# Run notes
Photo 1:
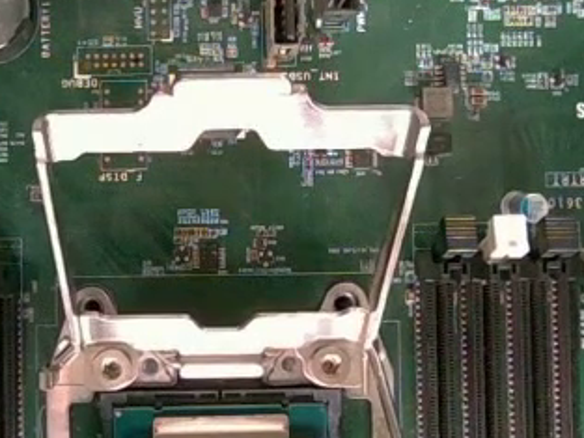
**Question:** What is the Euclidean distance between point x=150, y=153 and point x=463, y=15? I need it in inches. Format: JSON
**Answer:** {"result_in": 3.0}

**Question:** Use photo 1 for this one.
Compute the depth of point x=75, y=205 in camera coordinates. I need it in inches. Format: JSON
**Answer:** {"result_in": 6.3}

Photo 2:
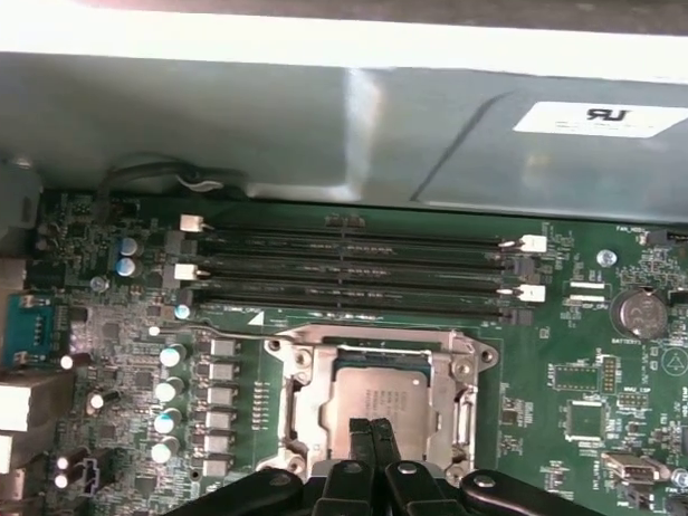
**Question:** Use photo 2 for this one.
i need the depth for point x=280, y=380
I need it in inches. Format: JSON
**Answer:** {"result_in": 7.7}

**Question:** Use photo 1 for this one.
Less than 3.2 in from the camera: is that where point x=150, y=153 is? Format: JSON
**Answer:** {"result": false}

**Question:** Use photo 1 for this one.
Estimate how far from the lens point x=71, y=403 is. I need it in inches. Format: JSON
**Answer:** {"result_in": 6.1}

